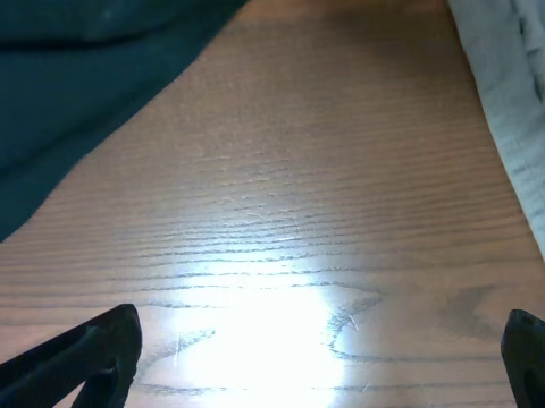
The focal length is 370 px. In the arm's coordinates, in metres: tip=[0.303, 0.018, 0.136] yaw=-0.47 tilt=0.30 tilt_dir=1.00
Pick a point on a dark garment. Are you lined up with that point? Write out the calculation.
Dark garment: pixel (68, 61)
Going straight down, the gripper lands at: (315, 225)
Gap right in the picture ≈ -0.149 m
Gap up in the picture ≈ 0.101 m
Picture right, in the arm's axes = (cos(yaw), sin(yaw)) = (cos(-0.47), sin(-0.47)) = (0.892, -0.453)
Picture up, in the arm's axes = (-sin(yaw), cos(yaw)) = (0.453, 0.892)
Move = gap right · picture right + gap up · picture up = -0.149 · (0.892, -0.453) + 0.101 · (0.453, 0.892) = (-0.087, 0.158) m
Target = tip + move = (0.303, 0.018) + (-0.087, 0.158) = (0.216, 0.176) m
Length of the move = √((-0.087)² + 0.158²) = 0.180 m
Lined up (within 0.02 m)? 0.180 ≥ 0.02, so no
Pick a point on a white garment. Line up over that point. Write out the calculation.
White garment: pixel (510, 28)
Going straight down, the gripper lands at: (315, 225)
Gap right in the picture ≈ 0.115 m
Gap up in the picture ≈ 0.120 m
Picture right, in the arm's axes = (cos(yaw), sin(yaw)) = (cos(-0.47), sin(-0.47)) = (0.892, -0.453)
Picture up, in the arm's axes = (-sin(yaw), cos(yaw)) = (0.453, 0.892)
Move = gap right · picture right + gap up · picture up = 0.115 · (0.892, -0.453) + 0.120 · (0.453, 0.892) = (0.157, 0.055) m
Target = tip + move = (0.303, 0.018) + (0.157, 0.055) = (0.460, 0.073) m
Length of the move = √(0.157² + 0.055²) = 0.166 m
Lined up before moving (within 0.02 m)? 0.166 ≥ 0.02, so no
